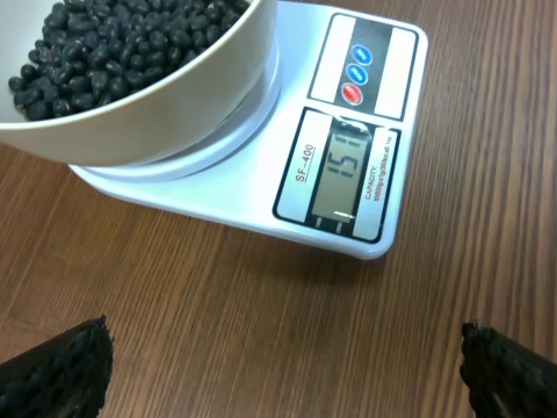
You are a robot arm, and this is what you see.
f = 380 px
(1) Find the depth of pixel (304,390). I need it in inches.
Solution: Roughly 7.2 in
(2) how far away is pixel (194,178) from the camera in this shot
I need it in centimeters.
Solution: Roughly 20.4 cm
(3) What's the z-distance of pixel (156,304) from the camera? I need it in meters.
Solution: Roughly 0.208 m
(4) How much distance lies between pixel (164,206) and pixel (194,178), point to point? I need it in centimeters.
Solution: Roughly 2.2 cm
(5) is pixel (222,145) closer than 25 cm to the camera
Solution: Yes
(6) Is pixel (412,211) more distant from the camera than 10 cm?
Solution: Yes
